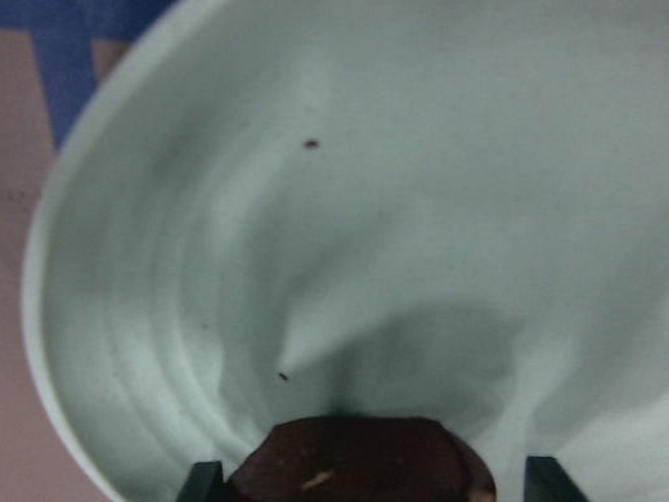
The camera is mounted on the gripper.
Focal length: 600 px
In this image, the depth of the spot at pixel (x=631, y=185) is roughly 11 cm.
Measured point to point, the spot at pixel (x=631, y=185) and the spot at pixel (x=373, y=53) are 5 cm apart.
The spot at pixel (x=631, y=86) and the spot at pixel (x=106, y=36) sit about 9 cm from each other.
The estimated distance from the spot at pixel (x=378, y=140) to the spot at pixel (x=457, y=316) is 5 cm.
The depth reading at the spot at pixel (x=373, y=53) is 9 cm.
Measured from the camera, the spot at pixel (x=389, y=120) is 10 cm away.
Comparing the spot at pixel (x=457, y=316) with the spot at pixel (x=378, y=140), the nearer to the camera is the spot at pixel (x=378, y=140).
